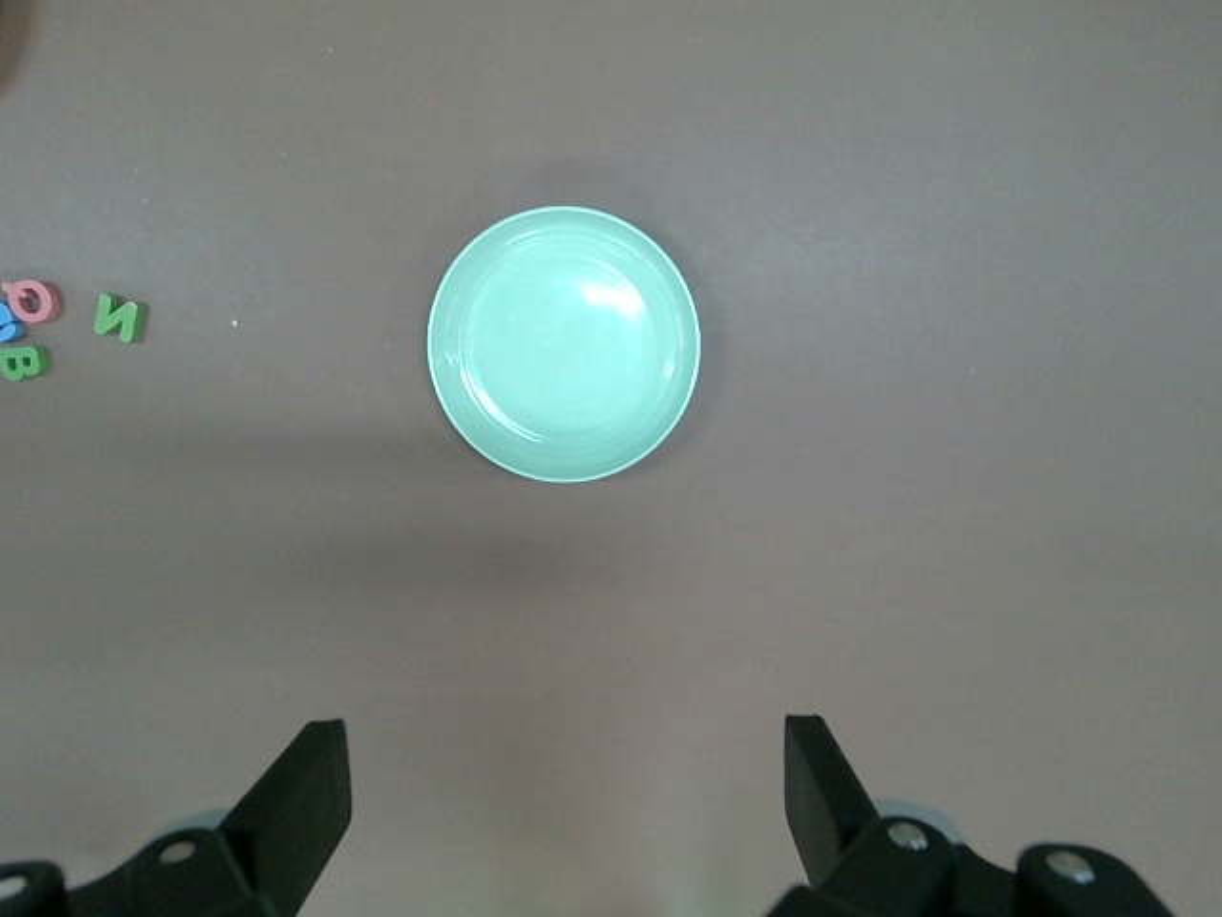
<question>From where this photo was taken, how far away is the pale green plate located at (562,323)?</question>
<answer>21.7 inches</answer>
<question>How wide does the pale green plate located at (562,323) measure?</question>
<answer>7.8 inches</answer>
